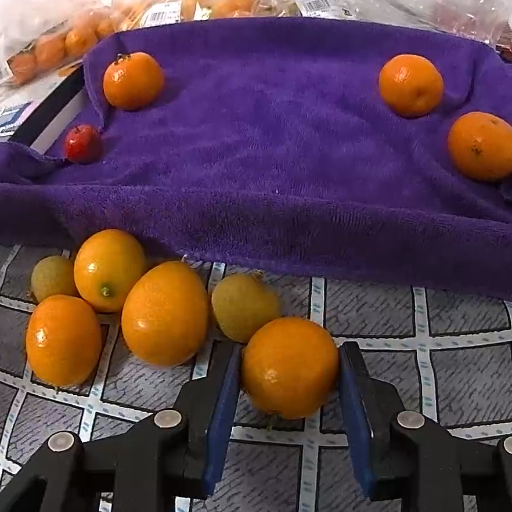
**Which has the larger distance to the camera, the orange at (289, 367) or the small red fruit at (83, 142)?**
the small red fruit

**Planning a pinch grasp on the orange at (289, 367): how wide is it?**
2.9 cm

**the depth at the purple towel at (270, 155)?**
18.2 cm

